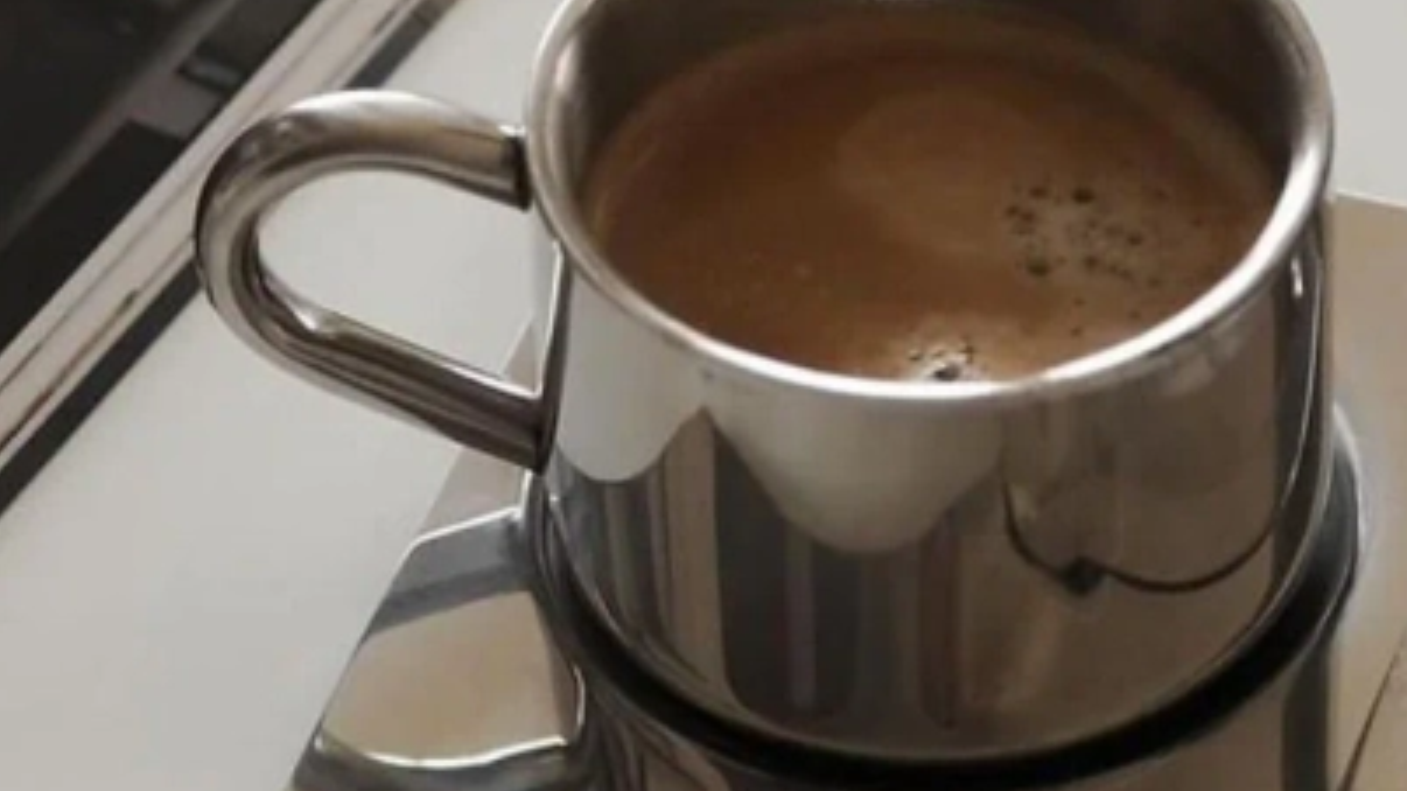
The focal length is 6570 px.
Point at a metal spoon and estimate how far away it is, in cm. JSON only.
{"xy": [1405, 771], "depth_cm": 56.1}
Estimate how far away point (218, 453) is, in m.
0.606
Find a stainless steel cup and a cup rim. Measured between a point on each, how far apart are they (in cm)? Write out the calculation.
Stainless steel cup: pixel (859, 474), depth ≈ 53.4 cm
Cup rim: pixel (887, 390), depth ≈ 52.8 cm
Offset across the image ≈ 0.8 cm
Depth offset = 53.4 − 52.8 = 0.6 cm
Distance = √(offset across the image² + depth offset²) = √(0.8² + 0.6²) = 1.0 cm
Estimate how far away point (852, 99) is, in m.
0.580
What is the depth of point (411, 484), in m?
0.601
